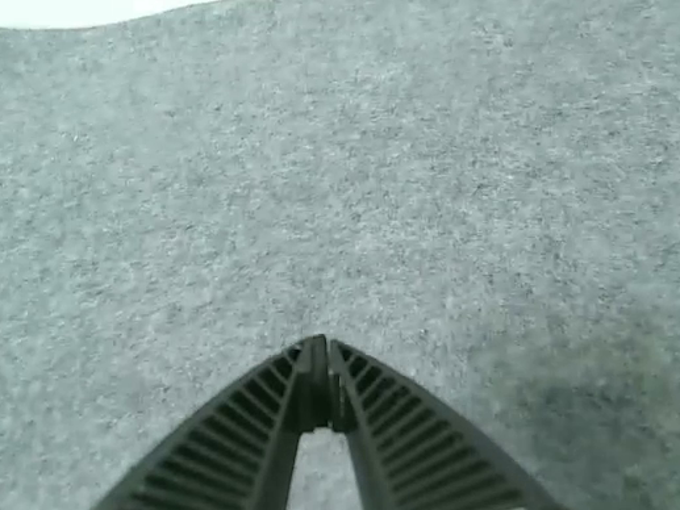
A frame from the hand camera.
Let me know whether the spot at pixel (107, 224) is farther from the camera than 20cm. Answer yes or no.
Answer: Yes.
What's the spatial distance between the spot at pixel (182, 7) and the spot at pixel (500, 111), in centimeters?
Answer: About 29.3cm apart.
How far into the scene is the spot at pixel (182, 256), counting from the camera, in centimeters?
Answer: I'd estimate 35.0cm.
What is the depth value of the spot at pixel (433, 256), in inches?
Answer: About 12.2in from the camera.
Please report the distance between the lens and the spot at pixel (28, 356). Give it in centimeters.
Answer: Close to 33.4cm.
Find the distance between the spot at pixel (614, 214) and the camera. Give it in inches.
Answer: Somewhere near 11.8in.
